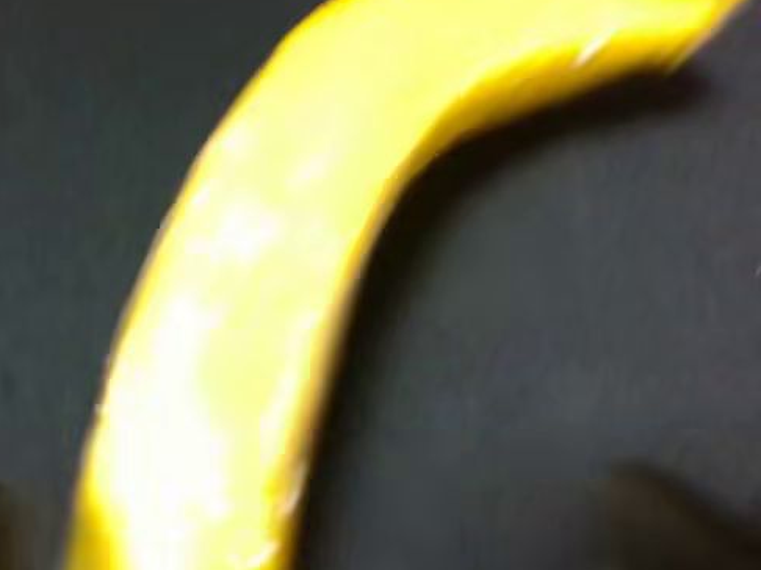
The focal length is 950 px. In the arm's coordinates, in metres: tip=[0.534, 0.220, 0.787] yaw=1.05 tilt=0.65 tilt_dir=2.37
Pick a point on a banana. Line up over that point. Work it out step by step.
Banana: at (484, 25)
Where the gripper would land: (234, 536)
Error right in the picture ≈ 0.036 m
Error up in the picture ≈ 0.084 m
Picture right, in the arm's axes = (cos(yaw), sin(yaw)) = (cos(1.05), sin(1.05)) = (0.498, 0.867)
Picture up, in the arm's axes = (-sin(yaw), cos(yaw)) = (-0.867, 0.498)
Move = error right × picture right + error up × picture up = 0.036 × (0.498, 0.867) + 0.084 × (-0.867, 0.498) = (-0.055, 0.073) m
Target = tip + move = (0.534, 0.220) + (-0.055, 0.073) = (0.479, 0.293) m
Distance to move = √((-0.055)² + 0.073²) = 0.091 m
Lined up to begin with (within 0.02 m)? 0.091 ≥ 0.02, so no
